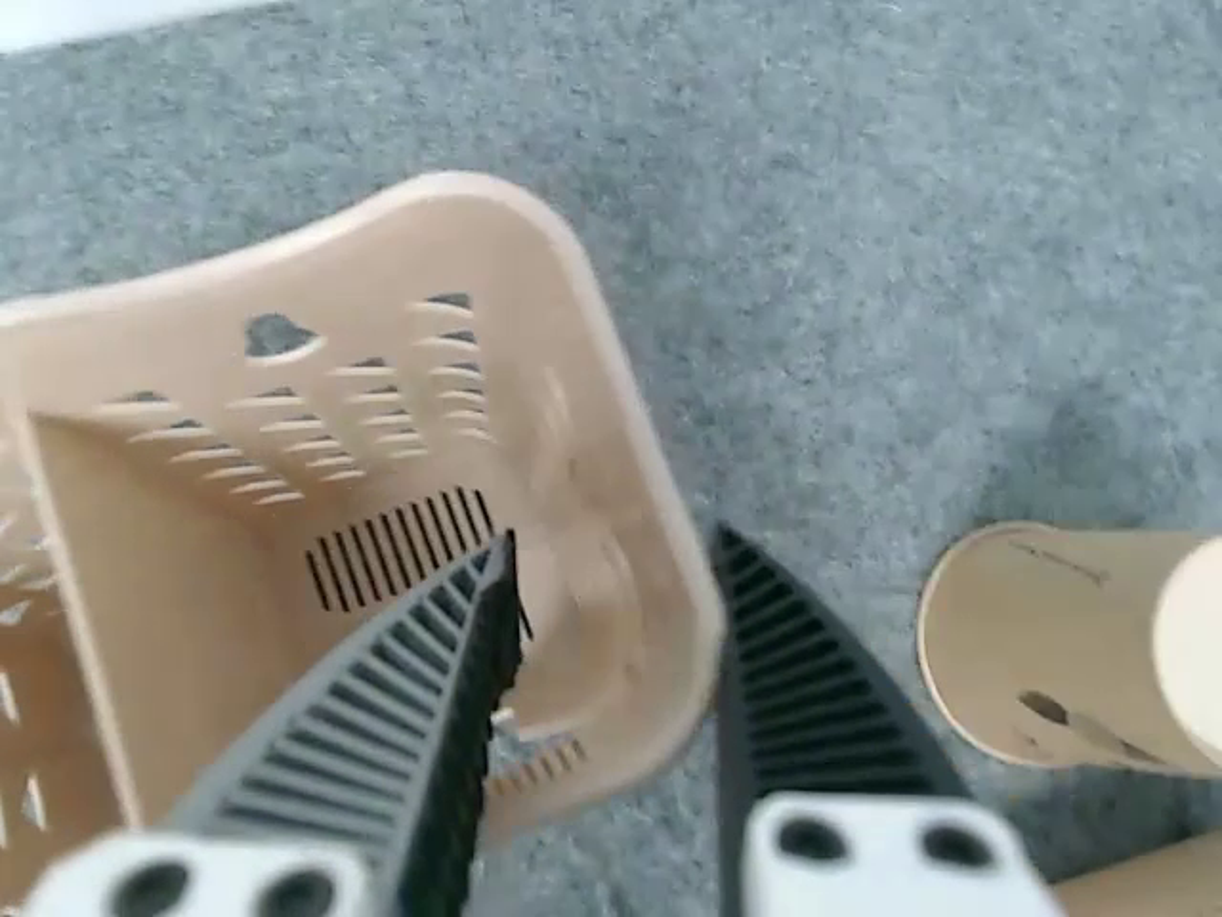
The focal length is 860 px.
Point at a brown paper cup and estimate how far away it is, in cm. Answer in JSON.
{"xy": [1072, 644], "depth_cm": 21.1}
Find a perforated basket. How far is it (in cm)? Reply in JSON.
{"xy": [256, 438], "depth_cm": 17.8}
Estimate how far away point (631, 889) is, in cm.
23.6
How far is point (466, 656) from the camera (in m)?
0.105
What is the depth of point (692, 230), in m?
0.269
